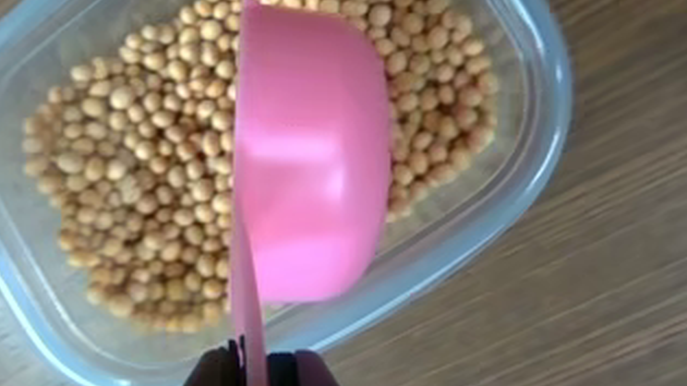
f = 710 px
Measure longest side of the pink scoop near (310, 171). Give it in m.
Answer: about 0.061 m
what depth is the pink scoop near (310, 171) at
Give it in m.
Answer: about 0.139 m
